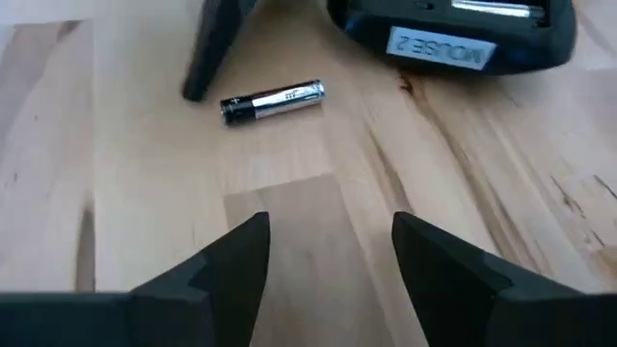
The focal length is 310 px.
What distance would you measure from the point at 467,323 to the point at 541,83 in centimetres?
15.0

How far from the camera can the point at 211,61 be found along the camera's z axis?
0.129 metres

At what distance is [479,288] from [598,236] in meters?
0.104

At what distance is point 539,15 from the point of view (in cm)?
13.3

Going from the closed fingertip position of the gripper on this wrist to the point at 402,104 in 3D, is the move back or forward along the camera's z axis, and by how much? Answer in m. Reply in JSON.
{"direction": "forward", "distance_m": 0.038}

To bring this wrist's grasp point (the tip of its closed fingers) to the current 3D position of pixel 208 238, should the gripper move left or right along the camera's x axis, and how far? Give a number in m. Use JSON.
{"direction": "left", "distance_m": 0.047}

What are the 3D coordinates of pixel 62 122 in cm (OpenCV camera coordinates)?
(-10.4, -2.2, 13.0)

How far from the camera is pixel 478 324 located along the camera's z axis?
0.062 meters

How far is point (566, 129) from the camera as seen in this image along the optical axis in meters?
0.148

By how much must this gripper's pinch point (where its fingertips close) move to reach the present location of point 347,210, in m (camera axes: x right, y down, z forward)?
(0.004, -0.004, 0.013)

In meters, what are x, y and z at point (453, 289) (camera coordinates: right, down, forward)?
(0.033, 0.026, 0.071)

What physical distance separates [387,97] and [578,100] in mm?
100

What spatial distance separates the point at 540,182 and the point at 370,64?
9.4 cm

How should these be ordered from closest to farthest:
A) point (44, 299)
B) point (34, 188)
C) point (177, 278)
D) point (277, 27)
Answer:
point (44, 299) < point (177, 278) < point (34, 188) < point (277, 27)

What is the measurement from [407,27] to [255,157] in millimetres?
86

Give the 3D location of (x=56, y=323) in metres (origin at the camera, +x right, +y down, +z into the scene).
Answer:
(-0.028, 0.016, 0.034)

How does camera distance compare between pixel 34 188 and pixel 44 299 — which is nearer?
pixel 44 299

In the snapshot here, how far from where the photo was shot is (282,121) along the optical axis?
13.9 centimetres

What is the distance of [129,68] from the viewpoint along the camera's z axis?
145 mm

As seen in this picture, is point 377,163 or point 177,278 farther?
point 377,163

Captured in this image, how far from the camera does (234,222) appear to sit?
117 mm

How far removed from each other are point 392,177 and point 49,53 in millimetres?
167

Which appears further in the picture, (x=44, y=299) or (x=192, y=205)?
(x=192, y=205)

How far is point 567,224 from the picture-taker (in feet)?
0.413

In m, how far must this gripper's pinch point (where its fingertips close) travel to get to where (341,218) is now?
0.012

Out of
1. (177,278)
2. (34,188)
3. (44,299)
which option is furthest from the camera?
(34,188)

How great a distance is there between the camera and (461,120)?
14.5 cm
